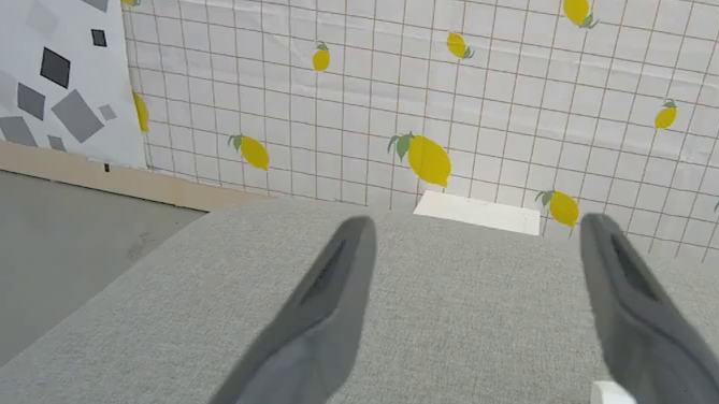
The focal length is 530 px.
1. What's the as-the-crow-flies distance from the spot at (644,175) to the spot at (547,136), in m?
around 0.182 meters
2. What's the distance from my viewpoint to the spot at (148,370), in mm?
around 303 millimeters
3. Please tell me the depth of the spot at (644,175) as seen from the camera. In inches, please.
around 33.1 inches
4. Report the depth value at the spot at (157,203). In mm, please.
around 1239 millimeters
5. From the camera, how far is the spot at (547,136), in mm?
around 872 millimeters
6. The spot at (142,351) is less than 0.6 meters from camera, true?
yes
